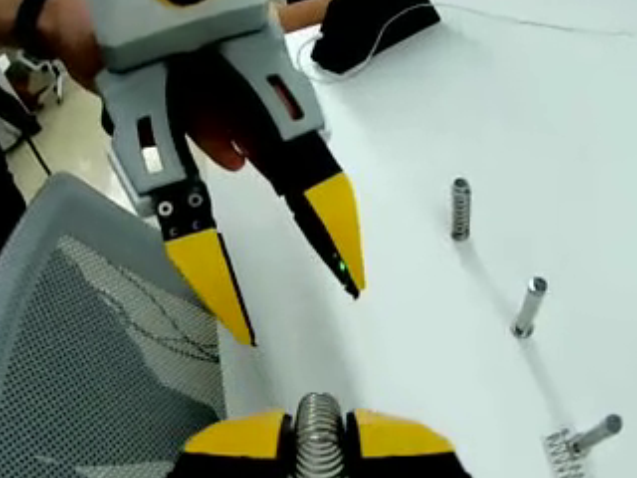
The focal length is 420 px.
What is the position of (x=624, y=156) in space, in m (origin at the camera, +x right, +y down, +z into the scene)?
(0.312, -0.080, 0.338)

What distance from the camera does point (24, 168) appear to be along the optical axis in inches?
95.39

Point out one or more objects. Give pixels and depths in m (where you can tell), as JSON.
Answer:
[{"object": "spring", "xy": [317, 441], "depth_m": 0.104}, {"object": "mesh chair", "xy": [64, 381]}]

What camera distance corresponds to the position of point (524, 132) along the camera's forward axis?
392mm

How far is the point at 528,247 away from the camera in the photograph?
0.308 meters

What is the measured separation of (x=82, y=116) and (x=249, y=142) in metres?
3.173

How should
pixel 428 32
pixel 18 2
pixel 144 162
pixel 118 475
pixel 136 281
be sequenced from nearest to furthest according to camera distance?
1. pixel 144 162
2. pixel 18 2
3. pixel 118 475
4. pixel 136 281
5. pixel 428 32

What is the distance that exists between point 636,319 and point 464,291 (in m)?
0.140

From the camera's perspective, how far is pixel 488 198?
35.1 cm

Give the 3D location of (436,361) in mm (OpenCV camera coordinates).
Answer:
(81, 85, 271)

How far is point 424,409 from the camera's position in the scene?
0.252 m

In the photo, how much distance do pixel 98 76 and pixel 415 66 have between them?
1.513 feet

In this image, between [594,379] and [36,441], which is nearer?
[36,441]

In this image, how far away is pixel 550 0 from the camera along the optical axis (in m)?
0.598

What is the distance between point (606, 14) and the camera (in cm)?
53.4

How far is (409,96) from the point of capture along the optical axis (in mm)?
478

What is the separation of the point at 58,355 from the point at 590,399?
35.5cm

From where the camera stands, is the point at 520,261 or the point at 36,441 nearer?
the point at 36,441
